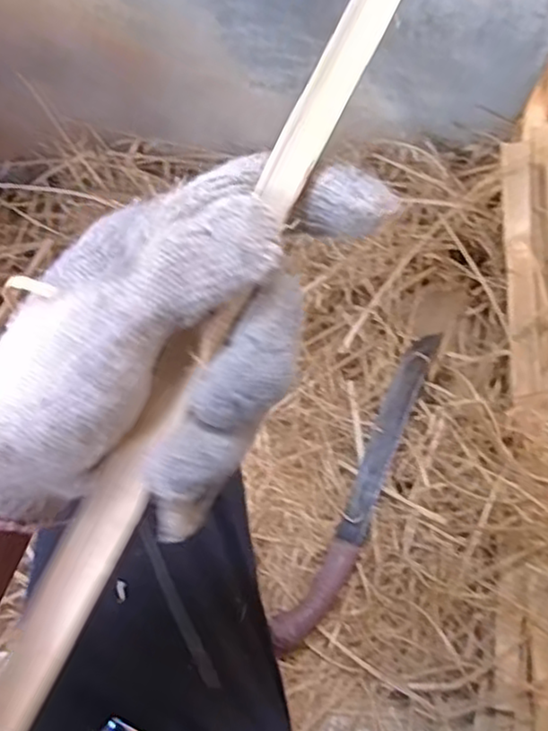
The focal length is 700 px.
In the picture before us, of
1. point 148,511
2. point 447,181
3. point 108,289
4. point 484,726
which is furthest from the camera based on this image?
point 447,181

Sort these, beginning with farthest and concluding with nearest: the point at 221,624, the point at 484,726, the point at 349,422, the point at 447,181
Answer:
the point at 447,181 > the point at 349,422 > the point at 484,726 > the point at 221,624

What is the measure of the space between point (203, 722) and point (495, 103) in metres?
0.82

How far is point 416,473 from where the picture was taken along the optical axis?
81.5 cm

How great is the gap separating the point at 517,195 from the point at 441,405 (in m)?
0.27

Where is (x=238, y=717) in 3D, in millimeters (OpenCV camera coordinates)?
(-23, 227, 442)

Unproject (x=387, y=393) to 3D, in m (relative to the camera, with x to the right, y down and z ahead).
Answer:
(0.141, 0.035, 0.874)

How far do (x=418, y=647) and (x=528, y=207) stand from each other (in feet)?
1.73

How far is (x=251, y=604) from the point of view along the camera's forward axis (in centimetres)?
47.5

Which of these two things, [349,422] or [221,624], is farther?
[349,422]

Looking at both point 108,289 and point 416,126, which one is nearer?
point 108,289

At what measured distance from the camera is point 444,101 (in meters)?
0.93

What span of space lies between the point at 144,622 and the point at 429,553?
421 millimetres

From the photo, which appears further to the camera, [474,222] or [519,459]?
[474,222]

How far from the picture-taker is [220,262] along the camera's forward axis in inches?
7.84

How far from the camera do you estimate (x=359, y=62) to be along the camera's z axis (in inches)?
8.02

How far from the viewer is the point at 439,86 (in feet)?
2.97

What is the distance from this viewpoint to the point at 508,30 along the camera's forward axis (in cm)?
83.6

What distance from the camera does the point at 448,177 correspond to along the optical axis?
0.95 meters

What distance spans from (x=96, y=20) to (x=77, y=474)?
766mm

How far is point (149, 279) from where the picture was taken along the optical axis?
0.20 m

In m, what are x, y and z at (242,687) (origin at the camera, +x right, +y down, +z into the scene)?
(-0.021, 0.212, 0.451)

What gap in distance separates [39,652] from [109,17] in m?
0.79
